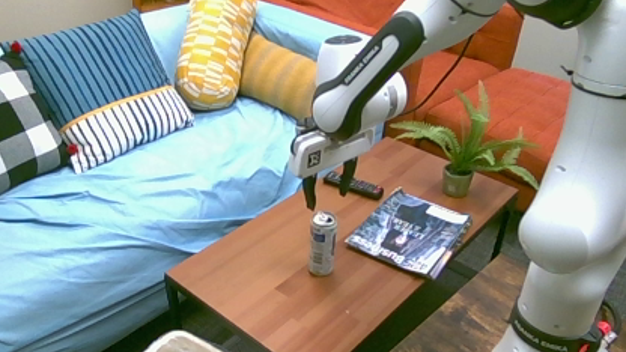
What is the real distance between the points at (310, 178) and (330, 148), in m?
0.069
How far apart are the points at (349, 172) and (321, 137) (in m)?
0.141
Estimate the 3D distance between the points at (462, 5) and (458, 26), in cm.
3.5
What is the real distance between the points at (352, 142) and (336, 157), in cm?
4.7
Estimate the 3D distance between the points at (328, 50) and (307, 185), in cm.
27.7
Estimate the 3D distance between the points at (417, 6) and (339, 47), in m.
0.213
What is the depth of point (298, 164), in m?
1.115
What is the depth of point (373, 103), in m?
0.975
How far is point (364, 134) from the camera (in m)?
1.195
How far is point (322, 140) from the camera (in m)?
1.121
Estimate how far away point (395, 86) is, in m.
1.004
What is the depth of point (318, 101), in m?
0.970
